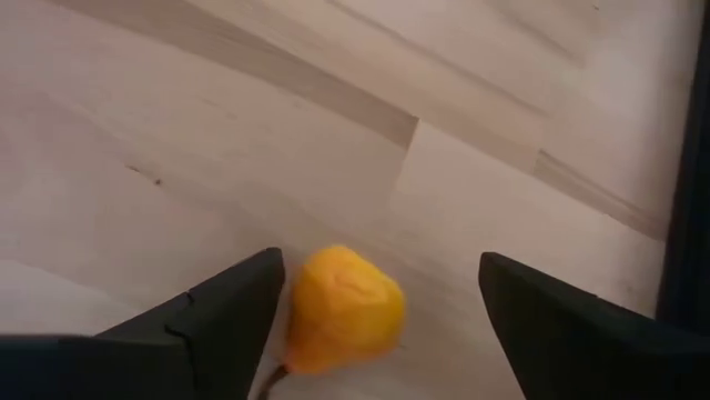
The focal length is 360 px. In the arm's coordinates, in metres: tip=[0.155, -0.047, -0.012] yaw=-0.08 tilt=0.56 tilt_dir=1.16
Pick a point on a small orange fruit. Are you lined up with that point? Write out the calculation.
Small orange fruit: pixel (337, 306)
Where the gripper would land: (380, 263)
Offset right in the image ≈ -0.018 m
Offset up in the image ≈ -0.010 m
Image right, in the arm's axes = (cos(yaw), sin(yaw)) = (cos(-0.08), sin(-0.08)) = (0.997, -0.080)
Image up, in the arm's axes = (-sin(yaw), cos(yaw)) = (0.080, 0.997)
Move = offset right × image right + offset up × image up = -0.018 × (0.997, -0.080) + (-0.010) × (0.080, 0.997) = (-0.019, -0.009) m
New position = tip + move = (0.155, -0.047) + (-0.019, -0.009) = (0.136, -0.056) m
Distance to move = √((-0.019)² + (-0.009)²) = 0.021 m
Lined up (within 0.02 m)? 0.021 ≥ 0.02, so no
